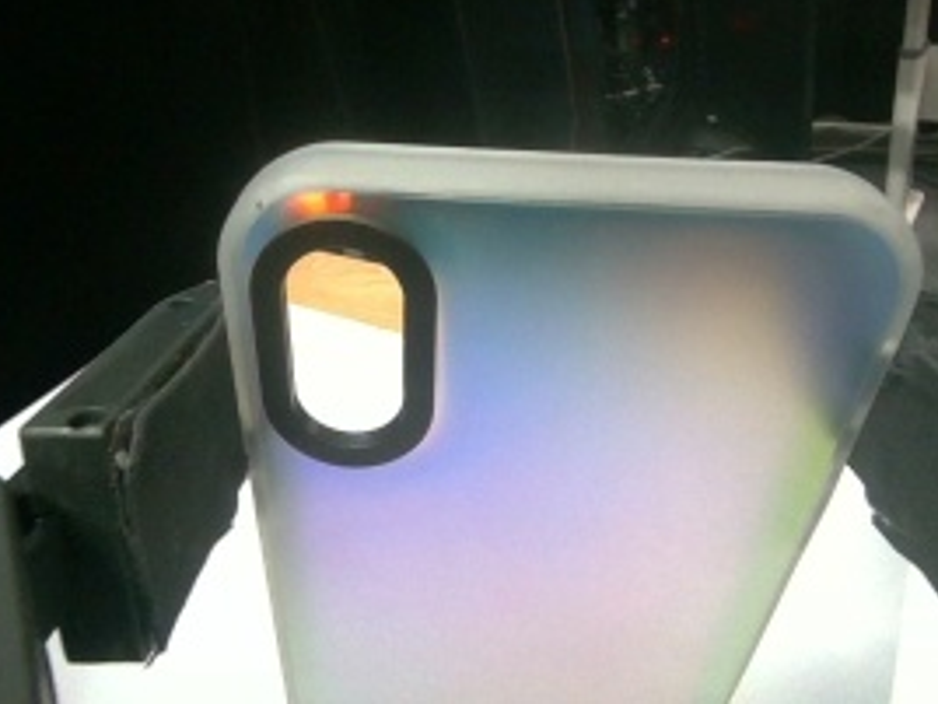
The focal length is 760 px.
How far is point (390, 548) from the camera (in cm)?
8.9
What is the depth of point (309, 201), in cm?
6.9
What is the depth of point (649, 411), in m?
0.08
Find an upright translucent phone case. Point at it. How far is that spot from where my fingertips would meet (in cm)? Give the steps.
Where the fingertips would meet: pixel (527, 325), depth ≈ 11.2 cm
Upright translucent phone case: pixel (568, 443), depth ≈ 8.2 cm
Ahead = object depth - fingertip depth = 8.2 - 11.2 = -3.0 cm
Right of the fingertips ≈ 0.2 cm
Down from the fingertips ≈ 1.1 cm
Total distance = √(ahead² + right² + down²) = √((-3.0)² + 0.2² + 1.1²) = 3.2 cm
